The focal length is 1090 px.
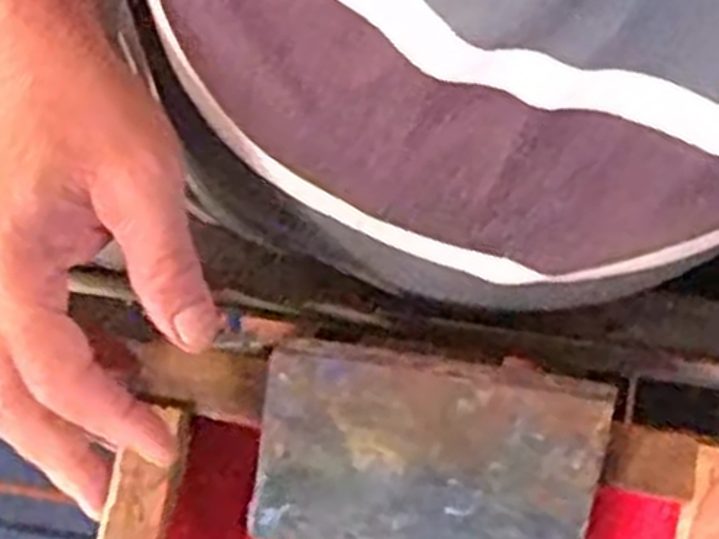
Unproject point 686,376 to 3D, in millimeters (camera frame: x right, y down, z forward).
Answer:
(135, 43, 454)

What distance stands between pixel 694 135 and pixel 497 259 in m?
0.090

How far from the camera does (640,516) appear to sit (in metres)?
0.442

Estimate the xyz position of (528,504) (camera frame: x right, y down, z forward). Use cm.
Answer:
(6.3, 8.7, 41.1)

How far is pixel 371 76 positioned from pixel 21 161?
120 millimetres

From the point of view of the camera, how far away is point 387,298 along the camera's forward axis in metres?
0.449

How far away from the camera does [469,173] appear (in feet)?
1.167

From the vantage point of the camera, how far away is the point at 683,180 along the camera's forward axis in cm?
34.7

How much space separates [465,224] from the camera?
37.7cm

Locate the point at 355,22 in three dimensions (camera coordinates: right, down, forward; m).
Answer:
(-0.001, -0.076, 0.330)

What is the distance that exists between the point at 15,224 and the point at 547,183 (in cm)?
17.4

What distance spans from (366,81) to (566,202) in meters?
0.079

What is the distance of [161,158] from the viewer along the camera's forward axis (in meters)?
0.366

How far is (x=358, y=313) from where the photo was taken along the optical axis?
44.8 centimetres

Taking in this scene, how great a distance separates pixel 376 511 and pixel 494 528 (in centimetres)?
4.5

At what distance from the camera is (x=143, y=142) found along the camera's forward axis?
36.3 cm

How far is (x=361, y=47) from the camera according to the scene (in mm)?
334

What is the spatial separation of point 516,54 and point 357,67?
2.12 inches
